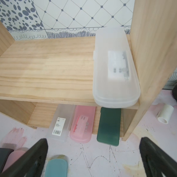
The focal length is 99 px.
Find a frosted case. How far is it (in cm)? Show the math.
Location: (114, 73)
Edges: (93, 67), (135, 67)
Apparent size = 135 - 93 = 42 px
Real size ≈ 7.4 cm
Distance from the camera = focal length * real size / apparent size = 99 * 7.4 / 42 = 17.4 cm
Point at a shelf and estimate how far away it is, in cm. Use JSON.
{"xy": [44, 68], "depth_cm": 23.3}
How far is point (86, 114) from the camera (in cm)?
36.6
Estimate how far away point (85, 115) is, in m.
0.365
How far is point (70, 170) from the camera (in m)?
0.349
